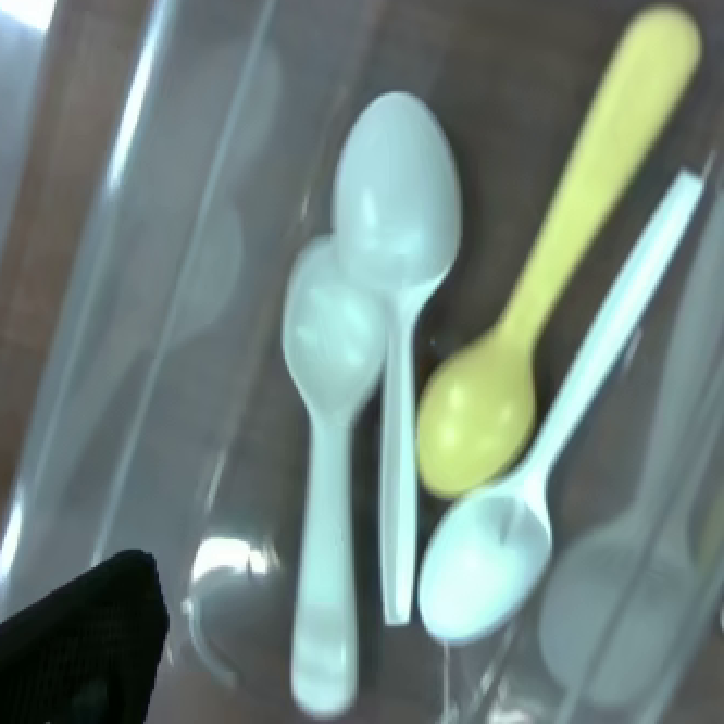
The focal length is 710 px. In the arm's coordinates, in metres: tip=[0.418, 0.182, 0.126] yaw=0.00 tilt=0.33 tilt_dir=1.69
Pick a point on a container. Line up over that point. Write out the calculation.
Container: pixel (296, 27)
Spot straight below the gripper: (466, 400)
Offset right in the image ≈ -0.055 m
Offset up in the image ≈ 0.116 m
Image right, in the arm's axes = (cos(yaw), sin(yaw)) = (cos(0.00), sin(0.00)) = (1.000, 0.000)
Image up, in the arm's axes = (-sin(yaw), cos(yaw)) = (0.000, 1.000)
Move = offset right × image right + offset up × image up = -0.055 × (1.000, 0.000) + 0.116 × (0.000, 1.000) = (-0.055, 0.116) m
Target = tip + move = (0.418, 0.182) + (-0.055, 0.116) = (0.363, 0.298) m
Length of the move = √((-0.055)² + 0.116²) = 0.128 m
Already lined up (within 0.02 m)? 0.128 ≥ 0.02, so no
